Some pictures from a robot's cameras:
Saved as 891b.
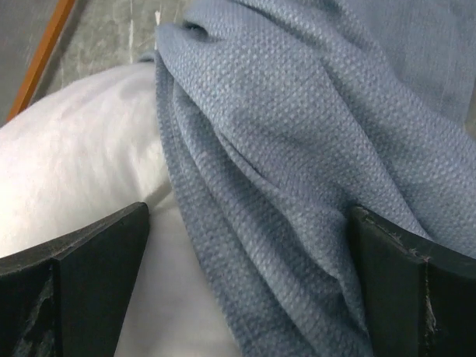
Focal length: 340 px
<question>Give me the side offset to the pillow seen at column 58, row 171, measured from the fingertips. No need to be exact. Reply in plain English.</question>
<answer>That's 9cm left.</answer>
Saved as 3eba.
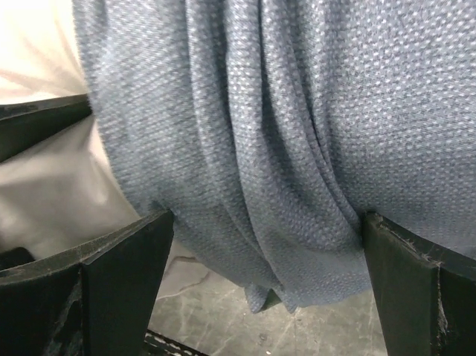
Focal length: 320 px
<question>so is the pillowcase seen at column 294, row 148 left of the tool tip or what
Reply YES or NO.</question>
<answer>NO</answer>
